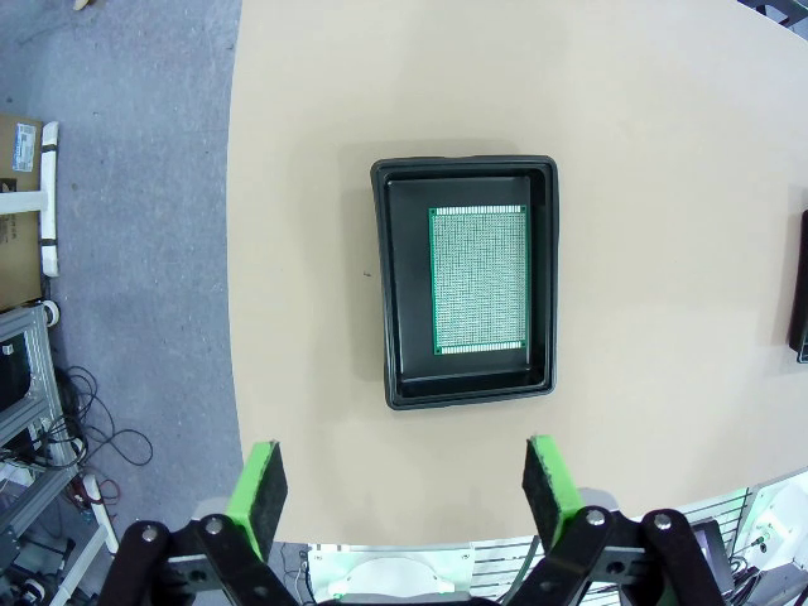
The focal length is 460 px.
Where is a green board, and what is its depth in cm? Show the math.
Location: (477, 243)
Endpoints: (477, 206), (482, 351)
Apparent size = sqrt((482 - 477)**2 + (351 - 206)**2) = 145 px
Real size ~ 11.9 cm
Depth = focal length * real size / apparent size = 460 * 11.9 / 145 = 37.8 cm
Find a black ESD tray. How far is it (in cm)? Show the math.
Location: (422, 379)
Endpoints: (383, 285), (556, 273)
Apparent size = sqrt((556 - 383)**2 + (285 - 273)**2) = 173 px
Real size ~ 13.1 cm
Depth = focal length * real size / apparent size = 460 * 13.1 / 173 = 34.8 cm
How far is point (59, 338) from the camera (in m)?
1.190
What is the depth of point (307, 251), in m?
0.346
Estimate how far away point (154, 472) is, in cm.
132.6
